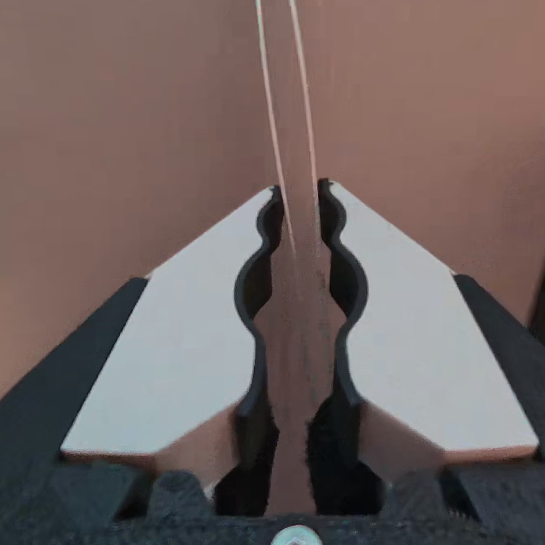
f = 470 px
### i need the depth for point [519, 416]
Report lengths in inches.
3 in

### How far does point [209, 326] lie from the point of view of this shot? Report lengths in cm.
9 cm

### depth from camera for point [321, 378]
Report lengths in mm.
207 mm

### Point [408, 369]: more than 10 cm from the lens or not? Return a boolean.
false

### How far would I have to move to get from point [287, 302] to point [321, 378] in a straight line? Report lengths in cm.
4 cm

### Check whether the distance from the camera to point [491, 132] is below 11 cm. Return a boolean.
false

